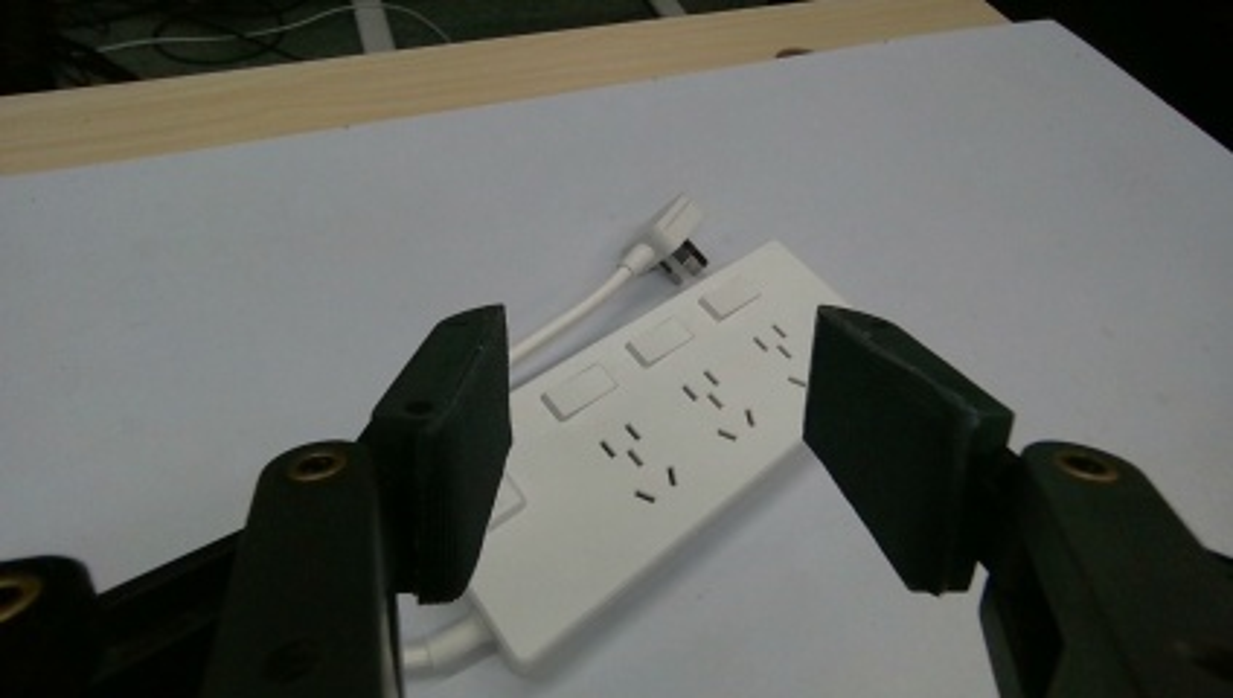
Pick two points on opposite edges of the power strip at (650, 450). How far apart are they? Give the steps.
Physical span ≈ 8.4 cm
Edge pixels: (573, 358), (707, 519)
Span in the image = √((707 - 573)² + (519 - 358)²) = 209 px
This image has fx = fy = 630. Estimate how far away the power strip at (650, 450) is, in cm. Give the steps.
Distance from the camera = focal length · physical span / span in the image = 630 · 8.4 / 209 = 25.3 cm
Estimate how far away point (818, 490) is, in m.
0.272
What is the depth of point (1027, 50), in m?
0.512
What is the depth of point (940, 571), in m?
0.079
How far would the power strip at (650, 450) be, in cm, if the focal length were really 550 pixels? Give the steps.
Distance from the camera = focal length · physical span / span in the image = 550 · 8.4 / 209 = 22.1 cm
